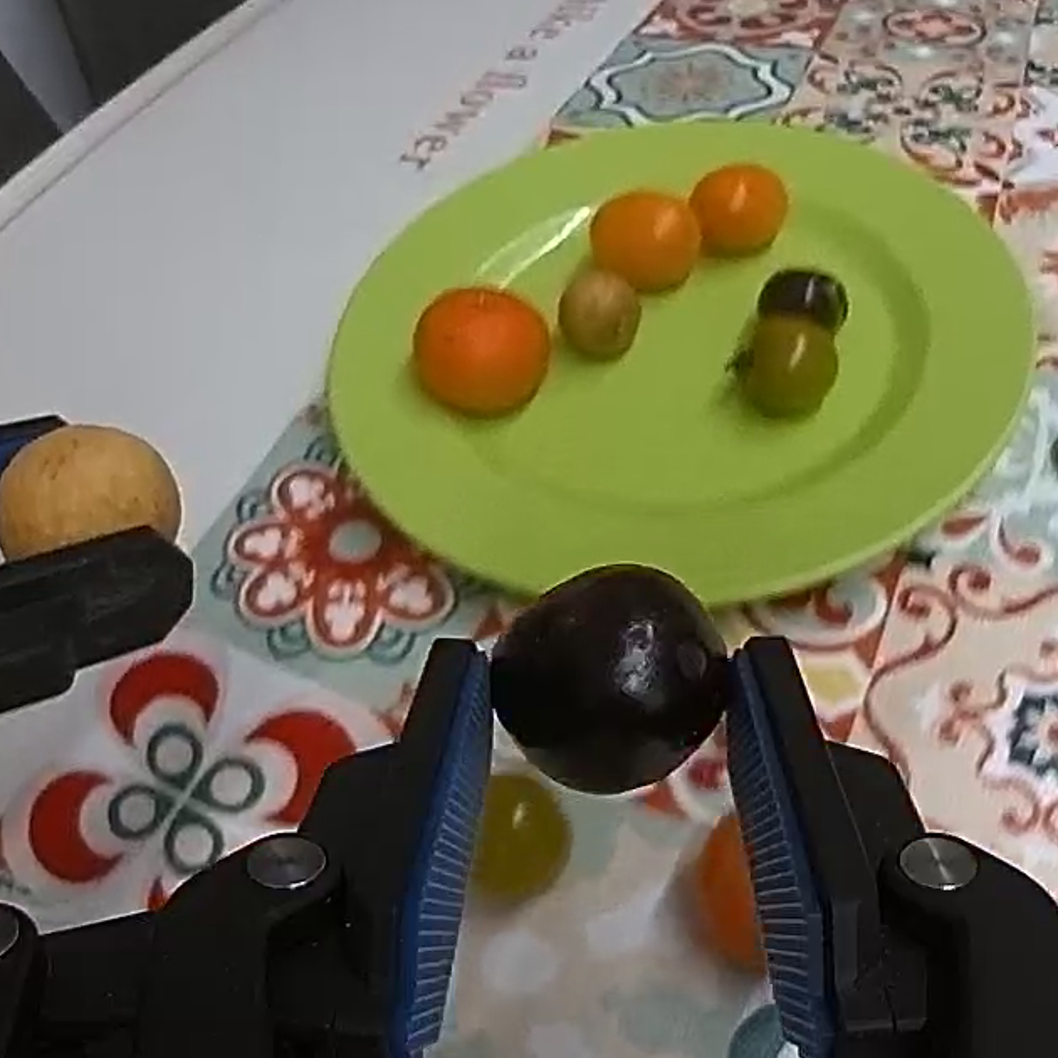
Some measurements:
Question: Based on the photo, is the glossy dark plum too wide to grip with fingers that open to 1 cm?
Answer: yes

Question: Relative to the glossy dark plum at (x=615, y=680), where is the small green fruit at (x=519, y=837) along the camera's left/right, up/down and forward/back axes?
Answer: left: 2.0 cm, then down: 6.2 cm, then forward: 9.0 cm

